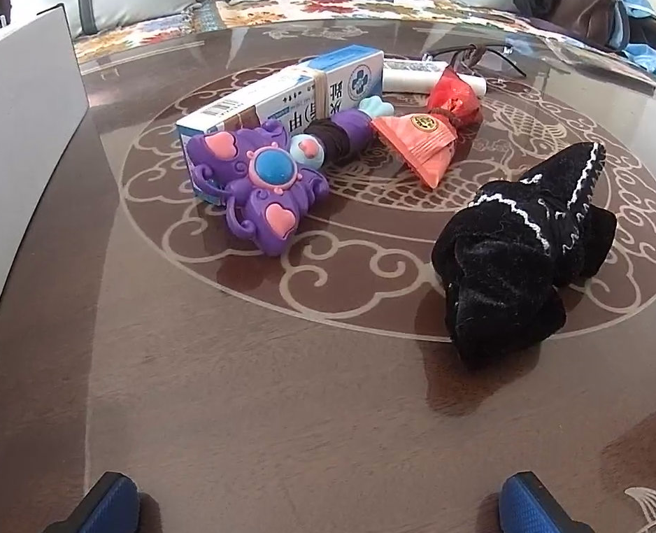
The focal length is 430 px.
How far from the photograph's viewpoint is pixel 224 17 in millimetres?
863

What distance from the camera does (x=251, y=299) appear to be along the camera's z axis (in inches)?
6.09

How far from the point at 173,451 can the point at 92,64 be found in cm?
50.7

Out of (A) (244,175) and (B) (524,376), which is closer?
(B) (524,376)

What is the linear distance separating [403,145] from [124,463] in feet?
0.59

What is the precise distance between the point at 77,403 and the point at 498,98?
34.9 cm

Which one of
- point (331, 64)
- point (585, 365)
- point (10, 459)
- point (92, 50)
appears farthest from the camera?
point (92, 50)

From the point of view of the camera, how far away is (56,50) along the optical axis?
24.1 centimetres

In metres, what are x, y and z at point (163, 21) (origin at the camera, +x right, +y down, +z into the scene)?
(-0.393, -0.636, 0.899)

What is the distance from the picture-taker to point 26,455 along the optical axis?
107 mm

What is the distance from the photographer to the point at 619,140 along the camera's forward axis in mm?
294

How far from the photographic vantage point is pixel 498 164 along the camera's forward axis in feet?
0.76

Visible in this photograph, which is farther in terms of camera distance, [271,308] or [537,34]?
[537,34]

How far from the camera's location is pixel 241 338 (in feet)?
0.47

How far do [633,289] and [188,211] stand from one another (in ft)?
0.70

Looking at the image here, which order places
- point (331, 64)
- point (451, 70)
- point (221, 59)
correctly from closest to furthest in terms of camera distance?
1. point (331, 64)
2. point (451, 70)
3. point (221, 59)

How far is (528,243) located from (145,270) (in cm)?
14.3

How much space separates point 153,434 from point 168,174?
148mm

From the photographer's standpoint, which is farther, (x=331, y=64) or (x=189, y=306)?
(x=331, y=64)

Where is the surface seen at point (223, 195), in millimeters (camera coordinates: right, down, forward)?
(-39, -28, 161)

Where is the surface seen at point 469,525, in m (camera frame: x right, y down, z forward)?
(0.040, 0.069, 0.097)

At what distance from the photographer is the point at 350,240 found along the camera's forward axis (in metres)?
0.18

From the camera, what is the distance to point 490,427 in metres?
0.12
